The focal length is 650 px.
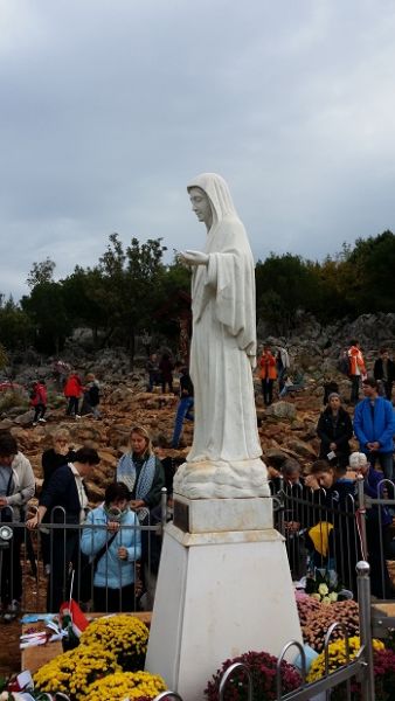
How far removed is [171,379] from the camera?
2617 cm

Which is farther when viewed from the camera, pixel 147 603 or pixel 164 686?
pixel 147 603

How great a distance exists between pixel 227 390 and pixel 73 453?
4.17 metres

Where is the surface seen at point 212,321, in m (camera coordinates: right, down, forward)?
(0.10, -0.20, 4.49)

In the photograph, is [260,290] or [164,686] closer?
[164,686]

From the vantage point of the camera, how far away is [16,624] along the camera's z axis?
6.54 meters

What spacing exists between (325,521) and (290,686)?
2955 millimetres

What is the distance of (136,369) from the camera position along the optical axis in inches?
1768

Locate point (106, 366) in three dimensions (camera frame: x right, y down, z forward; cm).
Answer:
(-647, 113, 4650)

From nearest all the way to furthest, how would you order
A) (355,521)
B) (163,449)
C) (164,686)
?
1. (164,686)
2. (355,521)
3. (163,449)

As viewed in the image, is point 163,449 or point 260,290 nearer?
point 163,449

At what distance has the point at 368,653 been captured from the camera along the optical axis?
291 cm

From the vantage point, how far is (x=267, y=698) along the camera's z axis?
358 centimetres

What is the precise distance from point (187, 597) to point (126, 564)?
7.19 ft

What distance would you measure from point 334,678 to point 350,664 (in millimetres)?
104

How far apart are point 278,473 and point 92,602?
309 cm

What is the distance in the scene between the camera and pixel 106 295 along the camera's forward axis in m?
44.2

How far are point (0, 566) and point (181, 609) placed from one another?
10.7 ft

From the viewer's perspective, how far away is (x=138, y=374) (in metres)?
40.0

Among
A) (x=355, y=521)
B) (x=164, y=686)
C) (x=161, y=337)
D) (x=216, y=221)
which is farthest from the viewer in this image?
(x=161, y=337)

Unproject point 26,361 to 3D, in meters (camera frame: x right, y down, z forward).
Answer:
(-14.28, 0.93, 54.31)

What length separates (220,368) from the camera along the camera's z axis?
4391 mm

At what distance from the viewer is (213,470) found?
4223 millimetres
